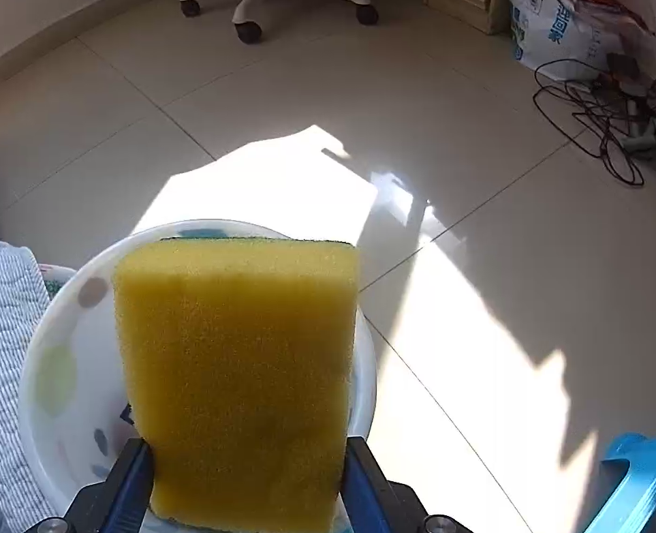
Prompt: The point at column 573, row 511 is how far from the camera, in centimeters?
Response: Looks like 40.5 centimeters.

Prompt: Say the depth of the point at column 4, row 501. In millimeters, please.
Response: I'd estimate 170 millimeters.

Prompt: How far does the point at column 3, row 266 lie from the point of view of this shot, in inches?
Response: I'd estimate 11.5 inches.

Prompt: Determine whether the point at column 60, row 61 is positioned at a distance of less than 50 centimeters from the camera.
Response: no

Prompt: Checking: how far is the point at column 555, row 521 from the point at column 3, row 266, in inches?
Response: Straight line: 26.4 inches.

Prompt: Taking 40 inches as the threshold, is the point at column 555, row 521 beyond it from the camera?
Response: no

